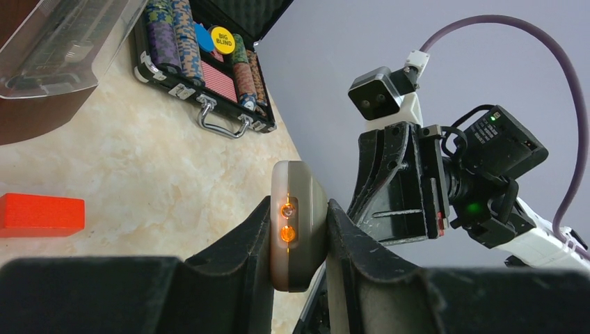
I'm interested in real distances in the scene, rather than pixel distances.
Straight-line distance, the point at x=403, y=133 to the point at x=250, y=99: 365 mm.
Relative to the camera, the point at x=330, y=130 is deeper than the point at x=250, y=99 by 232 mm.
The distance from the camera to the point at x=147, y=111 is 381 mm.
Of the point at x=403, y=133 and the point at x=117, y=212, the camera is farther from the point at x=117, y=212.
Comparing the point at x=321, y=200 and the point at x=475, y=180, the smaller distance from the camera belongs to the point at x=321, y=200.
